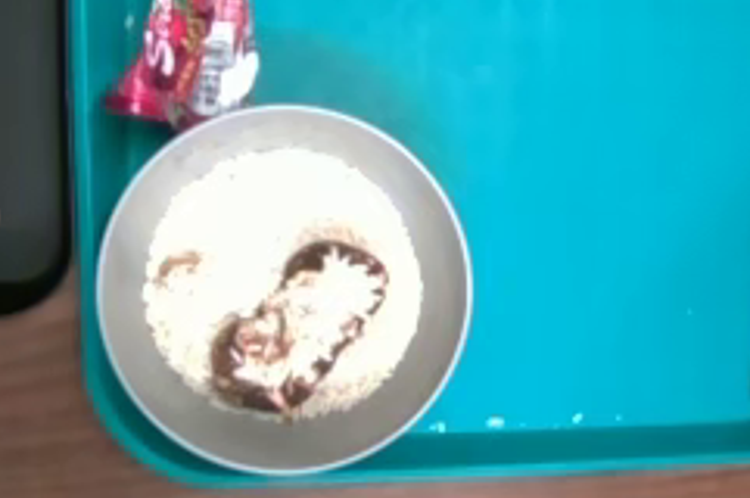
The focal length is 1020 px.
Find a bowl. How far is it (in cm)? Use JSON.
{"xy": [262, 446], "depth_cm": 34.2}
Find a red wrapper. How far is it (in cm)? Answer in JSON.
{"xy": [194, 73], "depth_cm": 31.9}
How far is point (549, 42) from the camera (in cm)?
38.5
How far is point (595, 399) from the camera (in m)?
0.40
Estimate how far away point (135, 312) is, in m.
0.34
